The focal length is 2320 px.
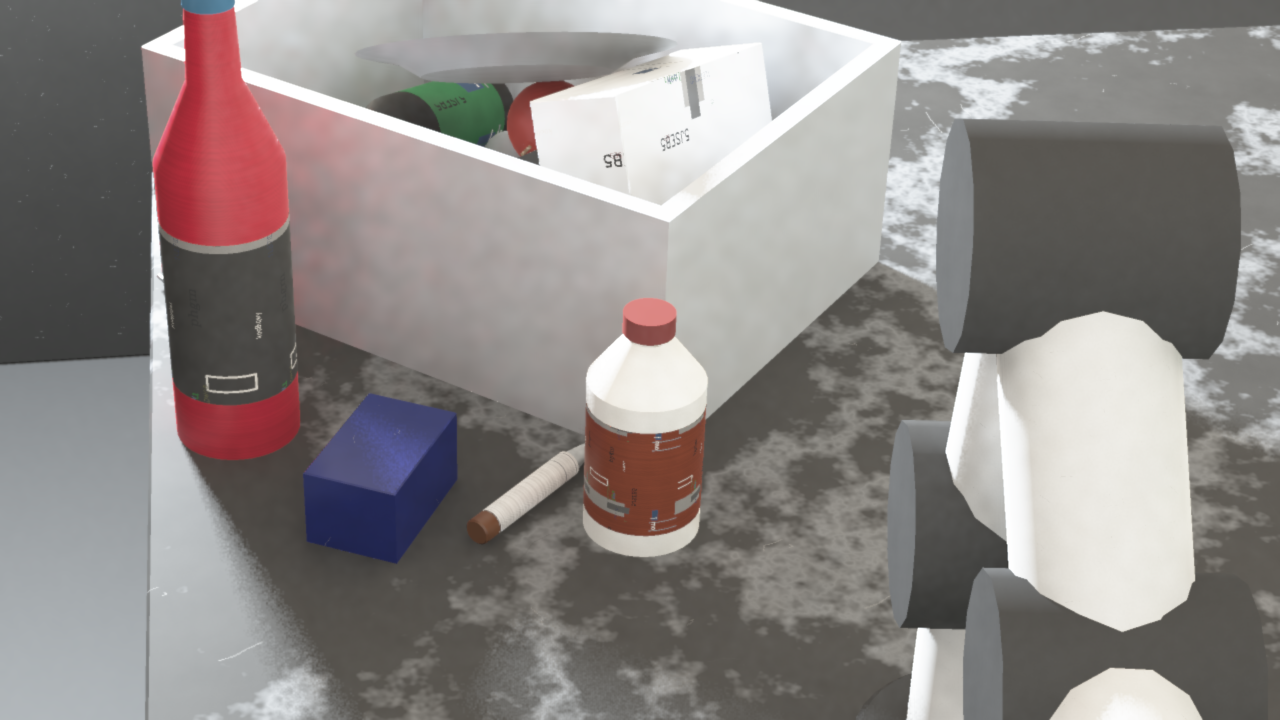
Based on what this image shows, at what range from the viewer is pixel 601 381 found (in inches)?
51.43

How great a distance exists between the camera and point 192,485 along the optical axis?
1.392m

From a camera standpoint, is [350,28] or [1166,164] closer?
[1166,164]

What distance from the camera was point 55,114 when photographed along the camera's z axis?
2.844m

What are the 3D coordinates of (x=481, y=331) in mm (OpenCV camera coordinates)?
(-99, -18, 1458)

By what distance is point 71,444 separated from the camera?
2876mm

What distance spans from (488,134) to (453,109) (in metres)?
0.048

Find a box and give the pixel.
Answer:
[381,477]

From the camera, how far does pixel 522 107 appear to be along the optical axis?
1.598 metres

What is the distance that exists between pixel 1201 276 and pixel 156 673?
61.8 centimetres

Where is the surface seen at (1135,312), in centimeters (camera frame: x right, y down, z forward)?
(19.7, -1.9, 92.4)

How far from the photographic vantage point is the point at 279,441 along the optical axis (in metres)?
1.424

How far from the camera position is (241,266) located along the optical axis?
134.5cm

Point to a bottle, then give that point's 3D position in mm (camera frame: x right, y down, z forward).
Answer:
(226, 253), at (-238, -61, 1338)

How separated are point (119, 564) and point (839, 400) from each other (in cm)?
140.7

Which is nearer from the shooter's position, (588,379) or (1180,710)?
(1180,710)

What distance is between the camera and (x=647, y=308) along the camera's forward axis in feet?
4.269

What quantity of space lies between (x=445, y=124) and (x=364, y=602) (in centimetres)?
46.9

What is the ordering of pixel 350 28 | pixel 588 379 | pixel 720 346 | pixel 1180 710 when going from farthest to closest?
pixel 350 28 → pixel 720 346 → pixel 588 379 → pixel 1180 710
